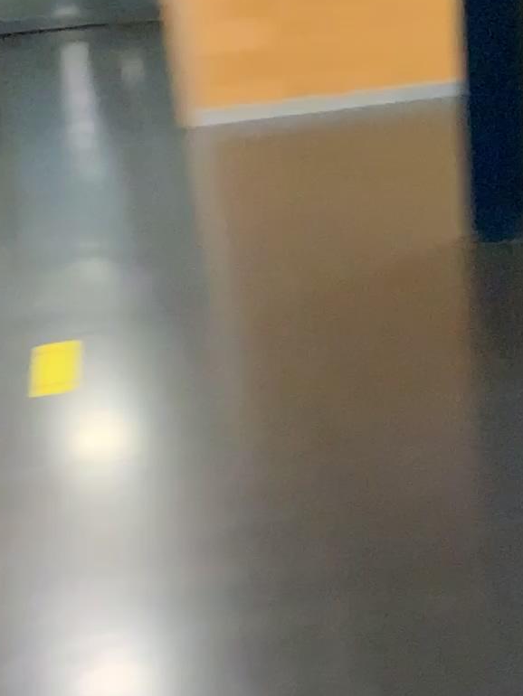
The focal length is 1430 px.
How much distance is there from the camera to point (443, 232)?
4.83m

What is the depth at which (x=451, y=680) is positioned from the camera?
246 cm

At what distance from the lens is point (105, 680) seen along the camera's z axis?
258 cm

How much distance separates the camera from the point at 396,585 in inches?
109

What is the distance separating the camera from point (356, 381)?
3.74m

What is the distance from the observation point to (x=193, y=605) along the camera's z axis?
9.16ft

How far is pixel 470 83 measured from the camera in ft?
14.8
